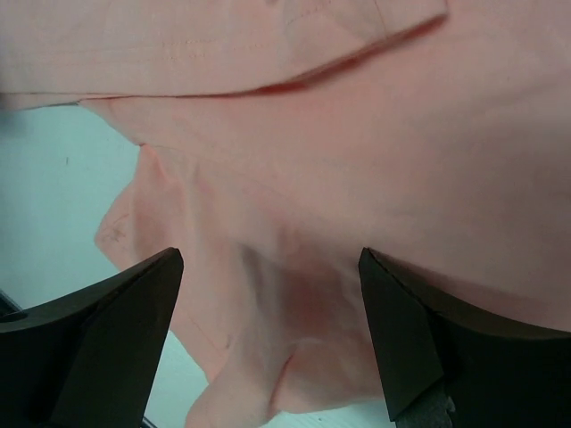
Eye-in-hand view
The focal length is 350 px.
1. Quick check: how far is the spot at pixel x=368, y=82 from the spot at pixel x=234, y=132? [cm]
Approx. 7.0 cm.
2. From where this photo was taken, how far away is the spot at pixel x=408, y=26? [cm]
Approx. 12.0 cm.
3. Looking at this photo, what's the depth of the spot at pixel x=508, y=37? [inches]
Approx. 4.2 in.
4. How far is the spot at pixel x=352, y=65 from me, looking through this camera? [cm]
Approx. 13.3 cm.
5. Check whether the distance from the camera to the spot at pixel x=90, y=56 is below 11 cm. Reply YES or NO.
NO.
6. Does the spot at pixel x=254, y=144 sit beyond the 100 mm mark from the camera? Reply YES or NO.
YES.
